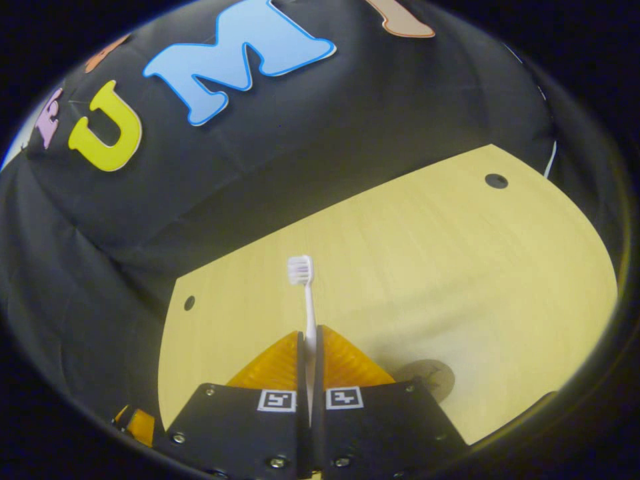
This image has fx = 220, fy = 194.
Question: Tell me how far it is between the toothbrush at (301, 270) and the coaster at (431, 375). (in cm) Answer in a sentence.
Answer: The 3D distance between the toothbrush at (301, 270) and the coaster at (431, 375) comes to 22.7 centimeters.

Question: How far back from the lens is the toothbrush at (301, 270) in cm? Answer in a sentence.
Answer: Looking through the camera, the toothbrush at (301, 270) is about 15.8 centimeters away.

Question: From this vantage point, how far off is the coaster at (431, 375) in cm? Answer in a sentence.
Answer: Judging by eye, the coaster at (431, 375) is 19.6 centimeters from the camera.

